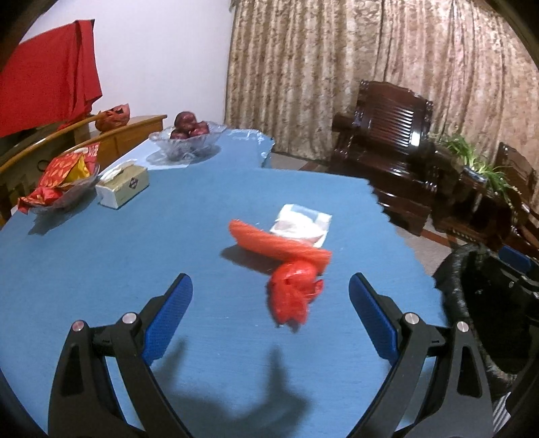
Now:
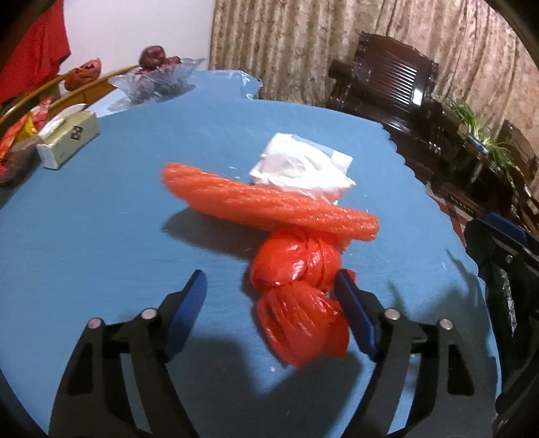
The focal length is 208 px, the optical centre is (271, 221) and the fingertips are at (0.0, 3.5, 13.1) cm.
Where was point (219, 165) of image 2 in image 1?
[249, 222]
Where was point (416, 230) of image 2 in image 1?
[377, 260]
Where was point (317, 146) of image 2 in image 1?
[308, 212]
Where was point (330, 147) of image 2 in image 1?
[318, 210]
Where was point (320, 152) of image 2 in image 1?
[307, 218]
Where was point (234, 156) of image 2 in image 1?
[257, 215]
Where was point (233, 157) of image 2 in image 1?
[257, 216]
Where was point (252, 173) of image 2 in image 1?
[271, 230]
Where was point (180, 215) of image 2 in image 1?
[230, 248]
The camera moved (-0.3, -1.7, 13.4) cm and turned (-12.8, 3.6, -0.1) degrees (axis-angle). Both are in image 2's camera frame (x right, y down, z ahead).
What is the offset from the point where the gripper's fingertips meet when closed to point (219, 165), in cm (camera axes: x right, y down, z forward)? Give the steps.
In image 1: (249, 222)
Lens distortion: too large to triangulate
Depth ≈ 21.5 cm
Right of the camera ≈ -5.6 cm
Down from the camera ≈ -6.0 cm
Offset = (right, down, depth) - fingertips = (-5.6, -6.0, 21.5) - (0.0, 3.5, 13.1) = (-5.6, -9.5, 8.4) cm
If I closed now, would that point be between the fingertips? no
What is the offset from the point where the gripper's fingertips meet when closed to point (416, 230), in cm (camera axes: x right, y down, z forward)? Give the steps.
In image 1: (377, 260)
Lens distortion: too large to triangulate
Depth ≈ 18.6 cm
Right of the camera ≈ 15.9 cm
Down from the camera ≈ 1.0 cm
Offset = (right, down, depth) - fingertips = (15.9, 1.0, 18.6) - (0.0, 3.5, 13.1) = (15.9, -2.5, 5.5) cm
If I closed now, would that point be between the fingertips? no
